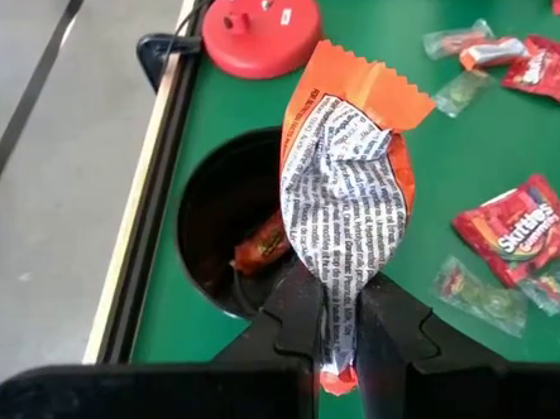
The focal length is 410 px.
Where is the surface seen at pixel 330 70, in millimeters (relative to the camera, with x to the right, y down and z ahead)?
(12, -32, 94)

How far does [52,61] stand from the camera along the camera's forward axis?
1780 mm

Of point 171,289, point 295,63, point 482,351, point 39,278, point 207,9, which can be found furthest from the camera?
point 39,278

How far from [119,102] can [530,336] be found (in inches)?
63.92

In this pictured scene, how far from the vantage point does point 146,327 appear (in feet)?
1.232

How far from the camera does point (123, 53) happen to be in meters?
1.744

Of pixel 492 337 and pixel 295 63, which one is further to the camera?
pixel 295 63

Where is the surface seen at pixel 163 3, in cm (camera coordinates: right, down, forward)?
(-52.4, -93.4, 185.7)

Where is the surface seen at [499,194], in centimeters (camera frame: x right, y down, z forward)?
(21.4, -1.4, 38.7)

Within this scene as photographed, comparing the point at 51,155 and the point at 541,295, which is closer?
the point at 541,295

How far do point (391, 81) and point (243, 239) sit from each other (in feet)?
0.996

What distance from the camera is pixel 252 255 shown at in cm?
36.3

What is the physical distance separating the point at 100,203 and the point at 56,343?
18.17 inches

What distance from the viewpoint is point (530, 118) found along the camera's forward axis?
420 millimetres

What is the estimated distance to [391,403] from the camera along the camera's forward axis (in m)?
0.064

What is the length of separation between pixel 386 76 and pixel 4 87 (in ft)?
6.836

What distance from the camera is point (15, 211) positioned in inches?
57.54

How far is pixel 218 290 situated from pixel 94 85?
5.382 ft

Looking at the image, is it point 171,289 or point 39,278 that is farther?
point 39,278

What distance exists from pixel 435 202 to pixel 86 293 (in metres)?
1.194

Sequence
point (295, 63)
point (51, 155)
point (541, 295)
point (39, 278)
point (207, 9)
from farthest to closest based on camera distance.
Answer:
point (51, 155)
point (39, 278)
point (207, 9)
point (295, 63)
point (541, 295)

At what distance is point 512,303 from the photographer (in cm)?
34.1

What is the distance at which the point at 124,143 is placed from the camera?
152.5 centimetres
